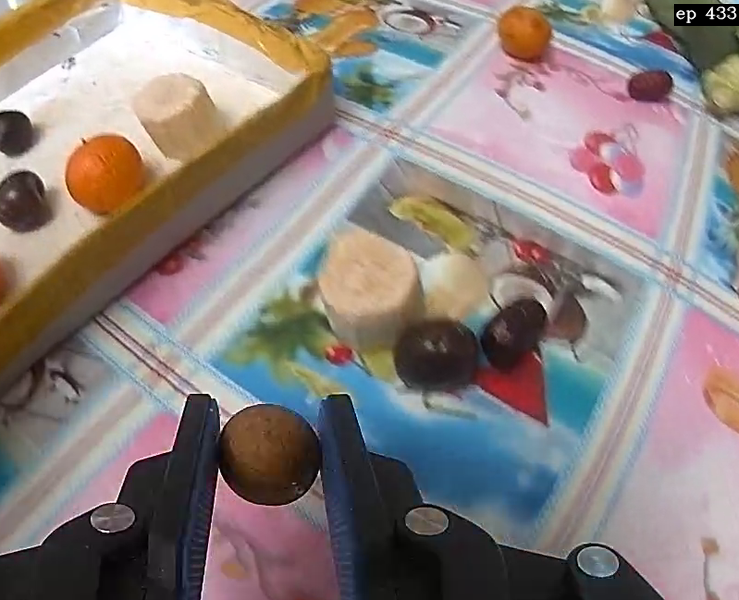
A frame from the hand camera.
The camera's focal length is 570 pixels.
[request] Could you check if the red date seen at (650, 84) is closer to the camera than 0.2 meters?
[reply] No.
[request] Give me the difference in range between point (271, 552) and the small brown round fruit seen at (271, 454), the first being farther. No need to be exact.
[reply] 0.05 meters.
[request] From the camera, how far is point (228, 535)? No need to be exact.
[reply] 0.16 meters.
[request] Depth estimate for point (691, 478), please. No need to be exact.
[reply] 0.17 meters.
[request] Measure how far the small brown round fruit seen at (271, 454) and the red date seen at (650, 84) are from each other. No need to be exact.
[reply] 0.29 meters.
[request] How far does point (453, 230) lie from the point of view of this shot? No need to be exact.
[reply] 0.23 meters.
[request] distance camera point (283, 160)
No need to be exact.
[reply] 0.24 meters.
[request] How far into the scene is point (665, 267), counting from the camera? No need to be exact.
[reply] 0.22 meters.
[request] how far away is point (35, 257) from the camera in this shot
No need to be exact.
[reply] 0.21 meters.
